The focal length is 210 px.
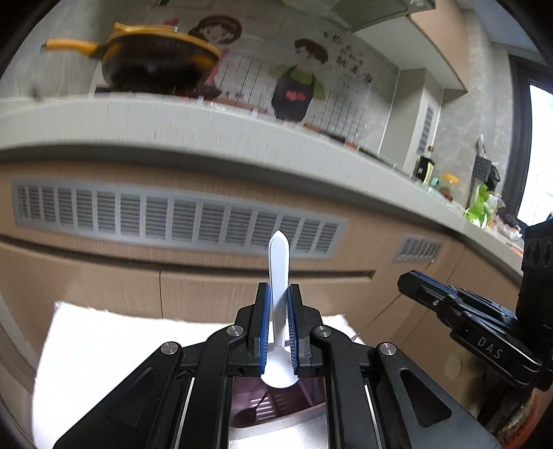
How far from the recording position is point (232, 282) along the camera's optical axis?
0.33 m

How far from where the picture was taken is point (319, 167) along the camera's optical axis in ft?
0.86

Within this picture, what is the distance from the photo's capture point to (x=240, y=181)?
26.2 cm

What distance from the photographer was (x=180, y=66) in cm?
30.0

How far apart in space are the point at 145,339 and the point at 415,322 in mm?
907

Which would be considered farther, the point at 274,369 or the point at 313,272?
the point at 313,272

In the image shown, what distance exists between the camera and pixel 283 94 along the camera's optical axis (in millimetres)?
720

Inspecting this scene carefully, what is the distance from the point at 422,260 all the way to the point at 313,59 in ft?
2.88

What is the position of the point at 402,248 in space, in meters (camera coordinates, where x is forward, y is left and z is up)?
(0.457, -0.306, -0.037)

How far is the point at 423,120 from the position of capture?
75.3 centimetres

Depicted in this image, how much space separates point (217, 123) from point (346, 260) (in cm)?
32.8

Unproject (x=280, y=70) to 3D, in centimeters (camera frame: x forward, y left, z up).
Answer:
(66.3, -1.2, 64.6)

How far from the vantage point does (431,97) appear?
70.3 centimetres

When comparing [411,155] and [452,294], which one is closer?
[452,294]

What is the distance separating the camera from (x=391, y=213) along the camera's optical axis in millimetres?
387

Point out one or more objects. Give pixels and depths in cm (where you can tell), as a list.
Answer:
- white plastic spoon (278,276): 11.4 cm
- white cloth (104,345)
- translucent purple utensil tray (277,404)

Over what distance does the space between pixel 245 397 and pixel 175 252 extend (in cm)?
22.4

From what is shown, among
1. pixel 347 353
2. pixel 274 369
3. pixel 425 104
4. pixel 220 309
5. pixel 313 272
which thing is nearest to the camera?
pixel 347 353
